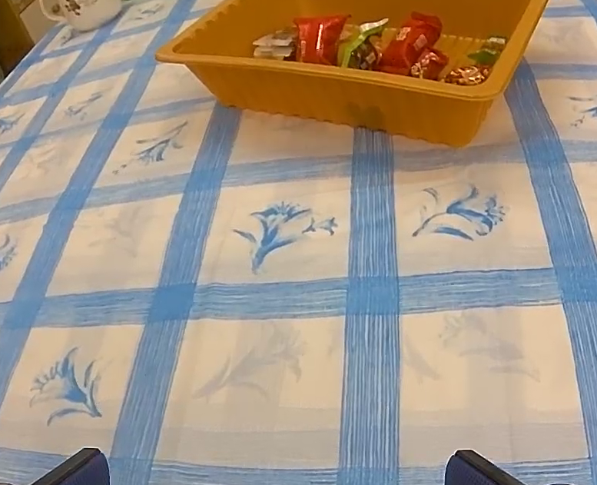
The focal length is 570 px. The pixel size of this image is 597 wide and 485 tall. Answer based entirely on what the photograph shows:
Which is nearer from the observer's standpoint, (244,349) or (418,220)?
(244,349)

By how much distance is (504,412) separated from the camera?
246 millimetres

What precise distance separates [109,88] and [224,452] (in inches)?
17.29

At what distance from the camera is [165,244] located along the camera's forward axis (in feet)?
1.231

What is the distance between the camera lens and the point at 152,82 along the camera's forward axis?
0.551 metres

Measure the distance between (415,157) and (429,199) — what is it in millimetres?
45

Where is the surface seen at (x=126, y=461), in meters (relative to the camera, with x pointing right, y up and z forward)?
(-0.088, -0.110, 0.269)

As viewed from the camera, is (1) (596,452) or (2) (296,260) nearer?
(1) (596,452)

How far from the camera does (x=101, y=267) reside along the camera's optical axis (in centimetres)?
37.4

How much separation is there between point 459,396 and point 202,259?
179mm

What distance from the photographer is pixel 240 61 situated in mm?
395

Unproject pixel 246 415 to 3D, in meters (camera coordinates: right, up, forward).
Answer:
(-0.026, -0.085, 0.274)

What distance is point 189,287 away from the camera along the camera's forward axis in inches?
13.44

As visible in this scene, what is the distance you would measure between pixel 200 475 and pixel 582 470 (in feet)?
0.587

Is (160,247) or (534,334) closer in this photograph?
(534,334)

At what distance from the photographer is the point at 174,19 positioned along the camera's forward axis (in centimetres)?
66.1

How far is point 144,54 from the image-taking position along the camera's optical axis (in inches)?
23.68
